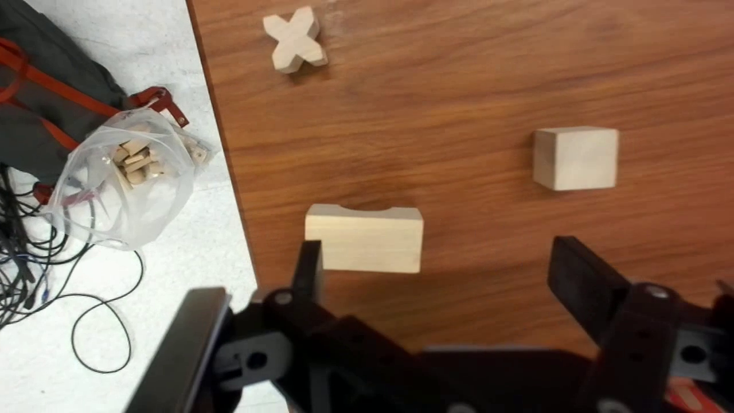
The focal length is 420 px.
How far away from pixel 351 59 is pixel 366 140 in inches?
1.65

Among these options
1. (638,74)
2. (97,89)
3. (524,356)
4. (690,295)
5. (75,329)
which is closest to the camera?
(524,356)

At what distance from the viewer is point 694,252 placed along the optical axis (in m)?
0.23

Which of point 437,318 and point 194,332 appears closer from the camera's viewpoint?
point 194,332

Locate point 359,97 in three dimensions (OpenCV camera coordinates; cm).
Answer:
(-0.4, -5.8, 22.2)

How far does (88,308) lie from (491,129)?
1184 mm

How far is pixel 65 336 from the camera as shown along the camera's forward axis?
42.81 inches

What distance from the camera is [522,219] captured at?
234 millimetres

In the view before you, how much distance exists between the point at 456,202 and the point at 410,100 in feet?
0.20

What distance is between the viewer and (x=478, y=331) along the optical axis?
25.1 cm

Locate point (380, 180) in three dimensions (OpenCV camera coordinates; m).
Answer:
(0.008, -0.015, 0.232)

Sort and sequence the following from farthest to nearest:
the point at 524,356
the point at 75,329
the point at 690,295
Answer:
the point at 75,329
the point at 690,295
the point at 524,356

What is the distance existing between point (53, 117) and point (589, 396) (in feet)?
3.55

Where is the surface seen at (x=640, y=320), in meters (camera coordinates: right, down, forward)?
(0.064, 0.026, 0.098)

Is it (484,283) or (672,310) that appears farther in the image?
(484,283)

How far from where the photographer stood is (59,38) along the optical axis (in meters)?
0.87

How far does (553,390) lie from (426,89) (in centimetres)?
16.7

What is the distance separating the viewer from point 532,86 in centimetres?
21.7

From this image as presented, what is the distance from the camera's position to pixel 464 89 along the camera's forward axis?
21.9 cm

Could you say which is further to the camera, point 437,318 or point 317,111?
point 437,318

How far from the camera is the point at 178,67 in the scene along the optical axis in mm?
937

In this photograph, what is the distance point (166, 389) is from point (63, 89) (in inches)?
39.76

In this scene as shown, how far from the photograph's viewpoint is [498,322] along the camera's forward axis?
0.25 metres
